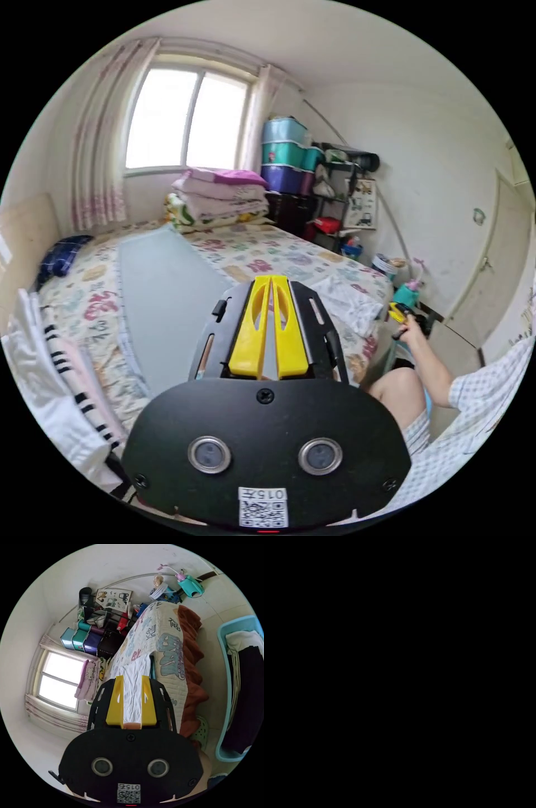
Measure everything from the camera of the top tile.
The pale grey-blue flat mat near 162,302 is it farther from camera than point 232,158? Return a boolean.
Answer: false
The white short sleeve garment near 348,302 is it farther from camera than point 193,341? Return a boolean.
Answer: true
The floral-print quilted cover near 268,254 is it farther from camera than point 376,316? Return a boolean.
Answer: true
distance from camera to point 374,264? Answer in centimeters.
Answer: 174.3
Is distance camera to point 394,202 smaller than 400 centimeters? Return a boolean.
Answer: true
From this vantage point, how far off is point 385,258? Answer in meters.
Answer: 1.717
